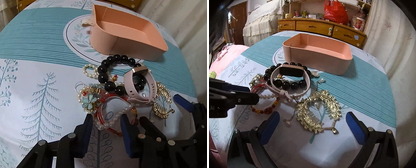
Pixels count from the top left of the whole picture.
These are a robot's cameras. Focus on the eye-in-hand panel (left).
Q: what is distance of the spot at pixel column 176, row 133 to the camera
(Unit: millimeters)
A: About 156 millimeters.
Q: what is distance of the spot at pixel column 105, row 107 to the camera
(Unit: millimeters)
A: About 142 millimeters.
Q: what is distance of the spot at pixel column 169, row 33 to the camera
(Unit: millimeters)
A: About 382 millimeters.
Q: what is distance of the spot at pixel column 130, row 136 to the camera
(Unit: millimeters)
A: About 76 millimeters.
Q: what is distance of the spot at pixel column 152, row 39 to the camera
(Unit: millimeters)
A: About 241 millimeters.
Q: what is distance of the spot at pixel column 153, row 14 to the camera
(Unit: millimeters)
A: About 445 millimeters.
